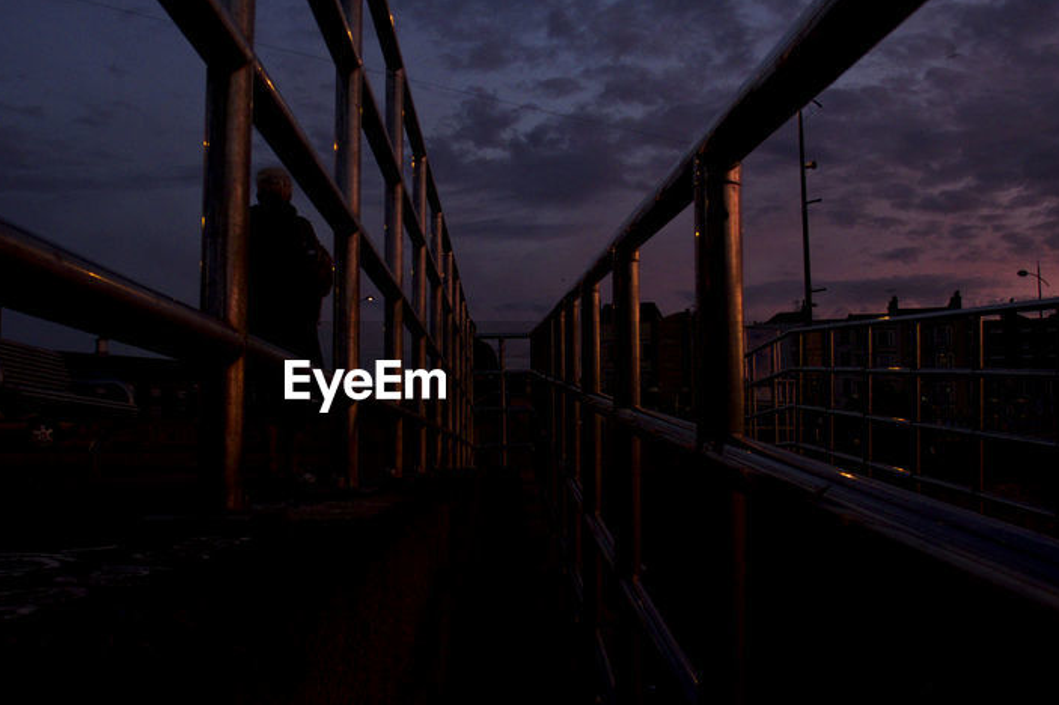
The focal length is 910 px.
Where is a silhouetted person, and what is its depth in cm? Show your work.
Location: (282, 306)
Edge pixels: (282, 170), (282, 472)
Apparent size = 472 − 170 = 302 px
Real size ≈ 154.6 cm
Depth = focal length × real size ÷ apparent size = 910 × 154.6 ÷ 302 = 465.8 cm
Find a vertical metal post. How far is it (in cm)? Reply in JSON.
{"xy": [725, 410], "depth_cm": 195.5}
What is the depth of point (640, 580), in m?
2.699
